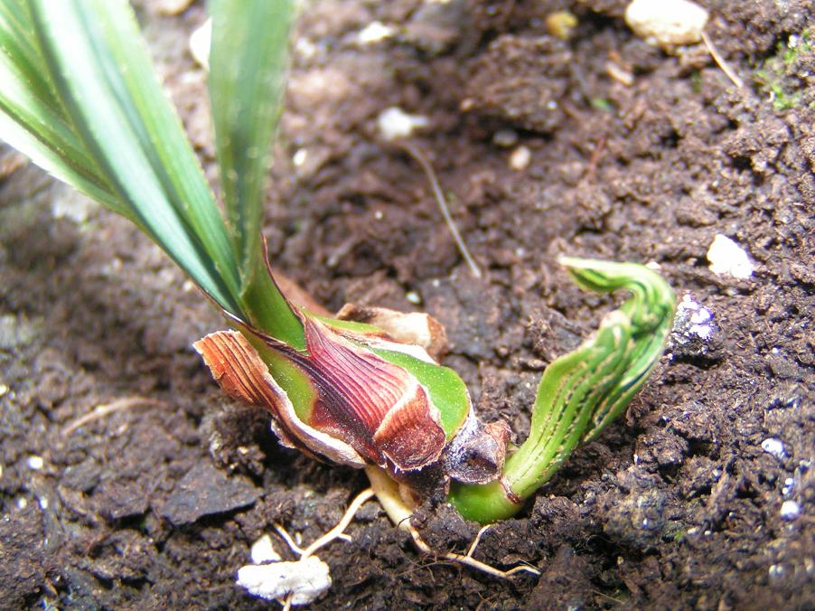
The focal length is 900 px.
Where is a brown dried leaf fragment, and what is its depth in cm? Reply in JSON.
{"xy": [266, 394], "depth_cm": 6.9}
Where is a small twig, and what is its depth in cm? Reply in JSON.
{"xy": [441, 203], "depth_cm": 9.4}
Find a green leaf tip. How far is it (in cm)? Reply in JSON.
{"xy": [582, 386], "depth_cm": 6.3}
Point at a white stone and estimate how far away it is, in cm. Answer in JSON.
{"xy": [286, 579], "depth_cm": 7.2}
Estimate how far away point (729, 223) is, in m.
0.079
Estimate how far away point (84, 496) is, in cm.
8.0
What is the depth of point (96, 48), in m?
0.059
